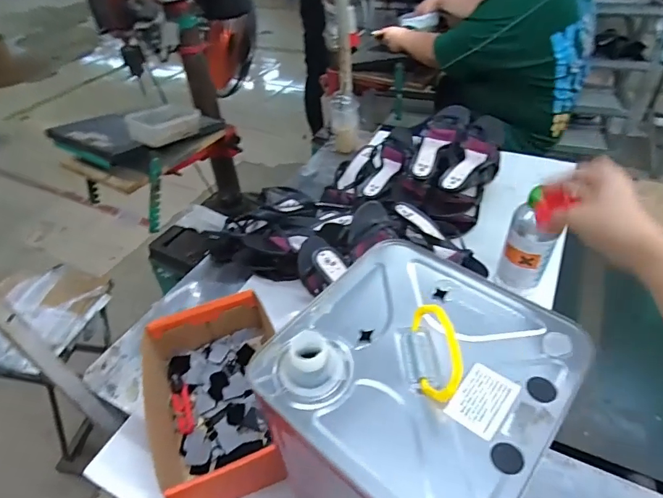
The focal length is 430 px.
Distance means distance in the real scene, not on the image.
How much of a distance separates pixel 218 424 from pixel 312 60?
2284mm

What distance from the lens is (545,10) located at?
1.138m

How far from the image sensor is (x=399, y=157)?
1144 millimetres

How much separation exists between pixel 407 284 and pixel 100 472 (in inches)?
23.04

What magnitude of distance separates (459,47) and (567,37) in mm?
290

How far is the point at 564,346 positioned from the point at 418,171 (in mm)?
673

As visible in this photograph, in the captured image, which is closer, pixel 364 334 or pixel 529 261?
pixel 364 334

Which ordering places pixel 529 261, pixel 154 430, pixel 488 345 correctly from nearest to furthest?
pixel 488 345 → pixel 154 430 → pixel 529 261

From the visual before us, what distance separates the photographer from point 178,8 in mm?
1177

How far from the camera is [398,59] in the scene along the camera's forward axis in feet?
5.001

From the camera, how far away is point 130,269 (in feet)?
7.406

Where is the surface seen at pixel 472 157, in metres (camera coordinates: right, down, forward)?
(0.328, -0.212, 1.009)

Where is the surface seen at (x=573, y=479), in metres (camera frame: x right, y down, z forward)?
(0.357, 0.340, 0.638)

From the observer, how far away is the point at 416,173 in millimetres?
1010

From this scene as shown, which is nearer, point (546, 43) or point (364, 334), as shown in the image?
point (364, 334)

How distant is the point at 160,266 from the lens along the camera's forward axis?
4.864ft

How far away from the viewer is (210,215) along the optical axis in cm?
153.7

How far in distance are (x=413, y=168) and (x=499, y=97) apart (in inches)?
23.42

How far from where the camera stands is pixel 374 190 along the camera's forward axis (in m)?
1.085

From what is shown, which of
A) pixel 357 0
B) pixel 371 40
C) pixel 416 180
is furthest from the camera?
pixel 371 40

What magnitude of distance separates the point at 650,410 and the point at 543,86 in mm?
947

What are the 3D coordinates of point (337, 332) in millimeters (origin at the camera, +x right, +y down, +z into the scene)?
(6, 81, 424)

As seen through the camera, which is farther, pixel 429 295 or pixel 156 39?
pixel 156 39
